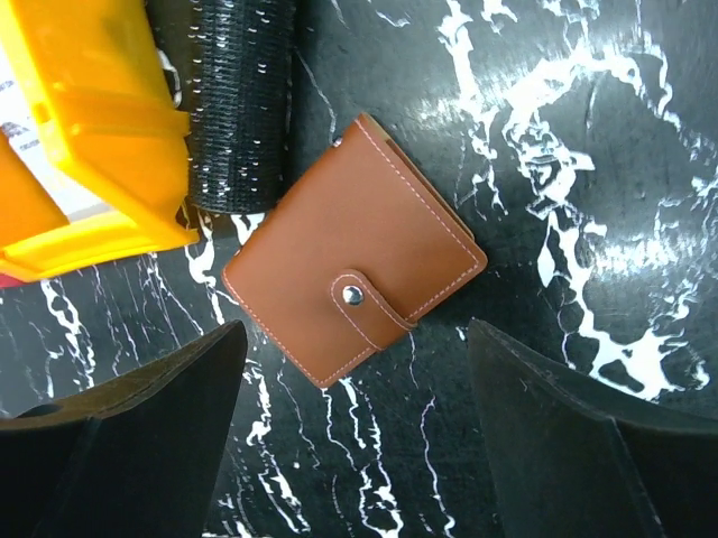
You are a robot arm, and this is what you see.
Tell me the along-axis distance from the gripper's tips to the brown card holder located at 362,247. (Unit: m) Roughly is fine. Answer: Something like 0.05 m.
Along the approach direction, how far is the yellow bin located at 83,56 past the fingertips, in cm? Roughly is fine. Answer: Around 9 cm forward.
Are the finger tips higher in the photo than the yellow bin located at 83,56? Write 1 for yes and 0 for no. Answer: 0.
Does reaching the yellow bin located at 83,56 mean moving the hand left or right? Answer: Pretty sure it's left.
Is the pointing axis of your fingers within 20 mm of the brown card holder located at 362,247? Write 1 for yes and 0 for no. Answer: 1
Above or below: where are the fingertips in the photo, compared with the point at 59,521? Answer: The fingertips appear above the point at 59,521 in the photo.
